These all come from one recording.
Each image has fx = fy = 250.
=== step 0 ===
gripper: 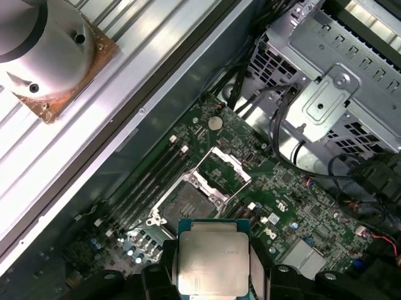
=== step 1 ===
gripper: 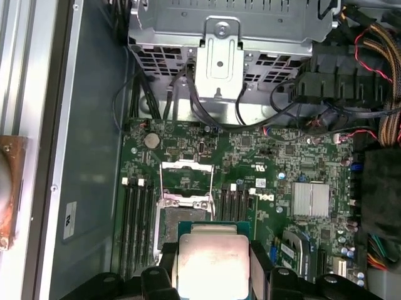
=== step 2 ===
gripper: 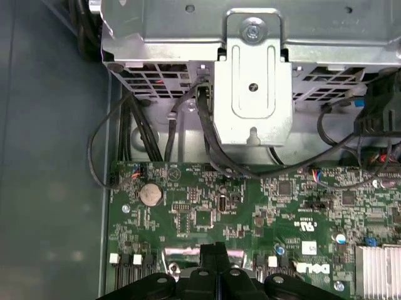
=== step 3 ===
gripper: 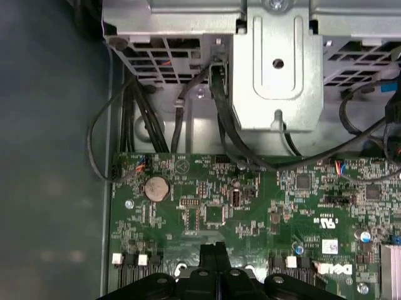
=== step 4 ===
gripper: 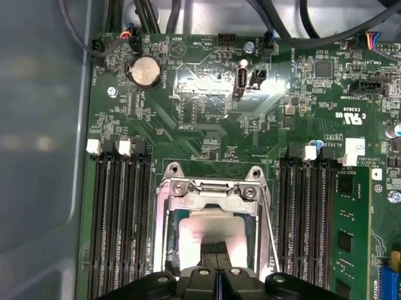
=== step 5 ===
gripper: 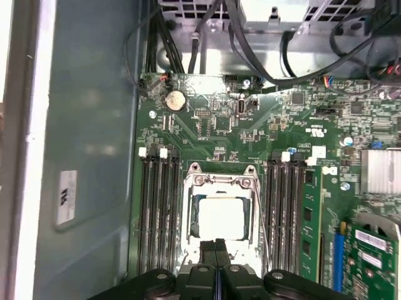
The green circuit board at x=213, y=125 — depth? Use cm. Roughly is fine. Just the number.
25
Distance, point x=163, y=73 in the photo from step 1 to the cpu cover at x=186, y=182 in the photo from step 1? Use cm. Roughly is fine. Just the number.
15
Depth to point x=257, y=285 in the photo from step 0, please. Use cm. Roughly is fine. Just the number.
13
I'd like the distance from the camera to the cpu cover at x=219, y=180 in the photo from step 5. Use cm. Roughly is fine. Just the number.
24
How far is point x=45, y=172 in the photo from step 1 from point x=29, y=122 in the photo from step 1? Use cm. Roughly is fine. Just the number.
23
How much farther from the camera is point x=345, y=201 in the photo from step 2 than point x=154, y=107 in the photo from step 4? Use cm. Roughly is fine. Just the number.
5
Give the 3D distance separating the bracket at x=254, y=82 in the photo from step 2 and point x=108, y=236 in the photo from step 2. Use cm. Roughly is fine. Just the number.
19
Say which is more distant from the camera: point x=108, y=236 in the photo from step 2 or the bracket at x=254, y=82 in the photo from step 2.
point x=108, y=236 in the photo from step 2
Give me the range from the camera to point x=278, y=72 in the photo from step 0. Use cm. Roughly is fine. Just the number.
31
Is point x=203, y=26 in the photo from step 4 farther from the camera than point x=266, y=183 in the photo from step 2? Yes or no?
no
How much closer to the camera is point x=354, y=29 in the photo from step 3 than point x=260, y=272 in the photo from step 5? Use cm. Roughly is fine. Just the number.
11
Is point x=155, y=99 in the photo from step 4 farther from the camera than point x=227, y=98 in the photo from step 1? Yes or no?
no
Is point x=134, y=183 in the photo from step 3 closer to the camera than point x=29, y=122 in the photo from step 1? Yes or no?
yes
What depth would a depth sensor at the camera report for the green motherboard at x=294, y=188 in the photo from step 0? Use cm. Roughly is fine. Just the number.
34
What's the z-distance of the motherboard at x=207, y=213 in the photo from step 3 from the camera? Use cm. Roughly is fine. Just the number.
21
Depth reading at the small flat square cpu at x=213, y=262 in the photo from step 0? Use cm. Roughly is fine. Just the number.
15
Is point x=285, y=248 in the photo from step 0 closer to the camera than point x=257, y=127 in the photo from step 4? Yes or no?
no
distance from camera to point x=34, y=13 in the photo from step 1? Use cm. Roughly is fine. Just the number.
37
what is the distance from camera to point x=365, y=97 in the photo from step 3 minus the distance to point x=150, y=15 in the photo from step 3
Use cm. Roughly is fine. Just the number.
9
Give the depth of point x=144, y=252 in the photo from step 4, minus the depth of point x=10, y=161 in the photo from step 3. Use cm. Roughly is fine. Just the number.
7
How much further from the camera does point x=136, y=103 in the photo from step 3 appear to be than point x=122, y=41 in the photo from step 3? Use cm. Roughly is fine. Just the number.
9
